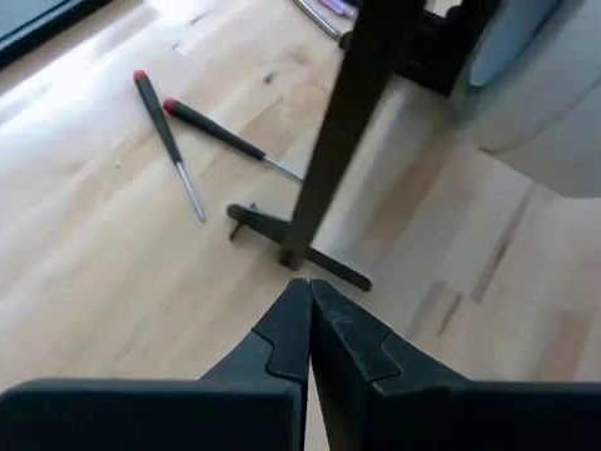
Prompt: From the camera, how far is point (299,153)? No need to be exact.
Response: 0.39m

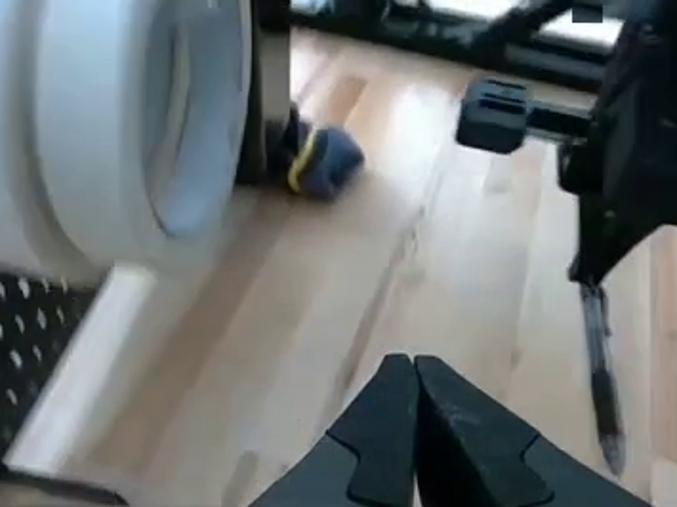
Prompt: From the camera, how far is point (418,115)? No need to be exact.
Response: 0.57m

